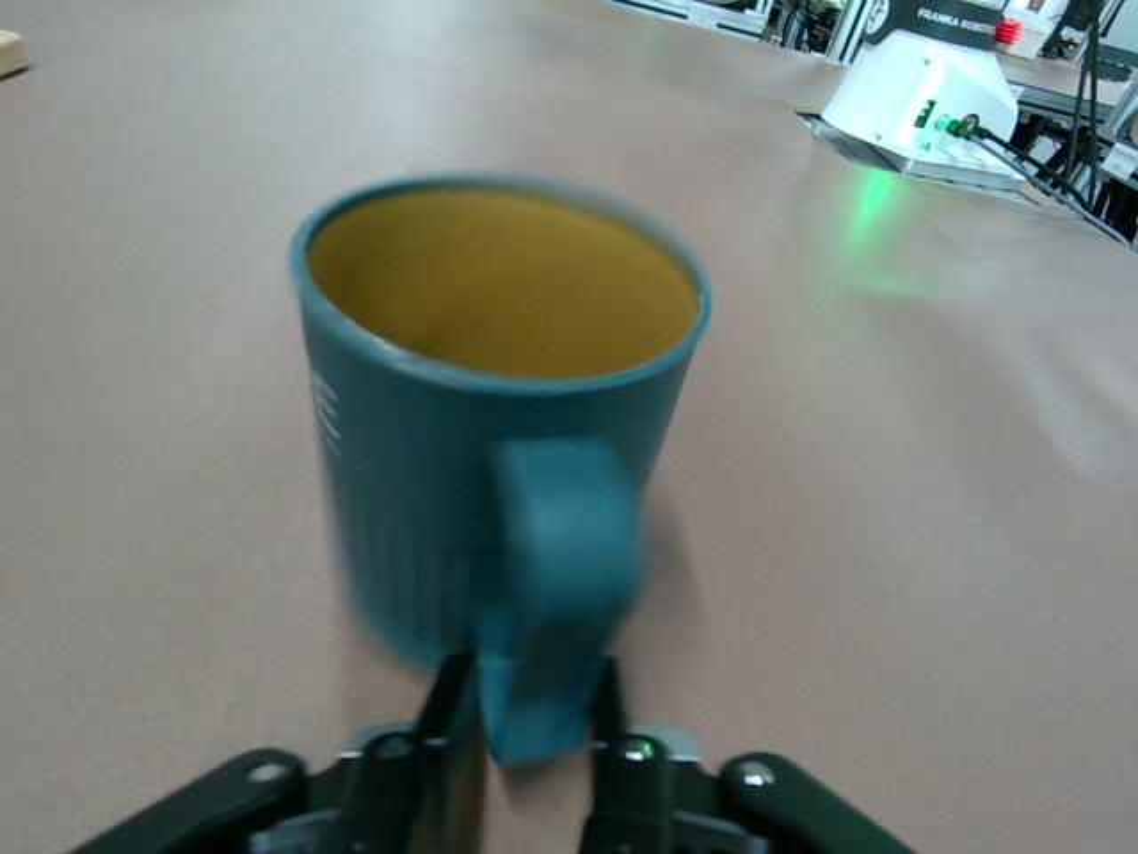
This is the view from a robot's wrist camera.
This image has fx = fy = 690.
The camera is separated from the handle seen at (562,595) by four inches.
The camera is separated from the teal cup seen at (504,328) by seven inches.
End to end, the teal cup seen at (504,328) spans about five inches.
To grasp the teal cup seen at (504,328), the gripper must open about three inches.
